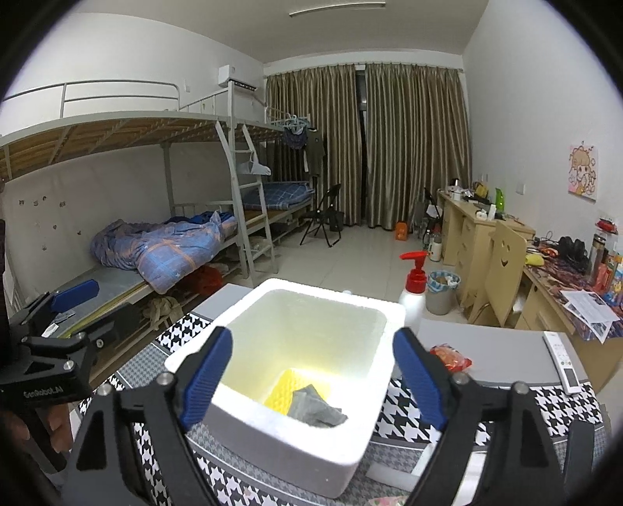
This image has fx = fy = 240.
The depth of the spot at pixel x=327, y=151 is 11.4 ft.
Seen from the camera, the spot at pixel x=243, y=68 lies at a depth of 9.0 ft.
Along the camera's viewing axis, the spot at pixel x=444, y=141 is 9.1 ft out.
The scene depth at the spot at pixel x=292, y=380 is 1.0 ft.
